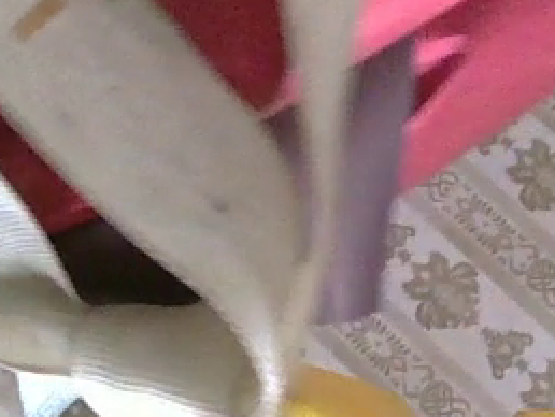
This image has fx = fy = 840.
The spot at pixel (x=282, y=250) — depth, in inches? 4.2in
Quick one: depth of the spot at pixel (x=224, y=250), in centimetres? 10.1cm
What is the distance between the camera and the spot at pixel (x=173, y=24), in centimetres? 10.4cm
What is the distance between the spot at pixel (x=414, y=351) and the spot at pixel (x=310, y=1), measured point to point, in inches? 25.6in
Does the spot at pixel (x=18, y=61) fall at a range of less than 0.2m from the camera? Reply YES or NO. YES
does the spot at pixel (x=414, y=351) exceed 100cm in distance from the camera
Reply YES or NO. NO
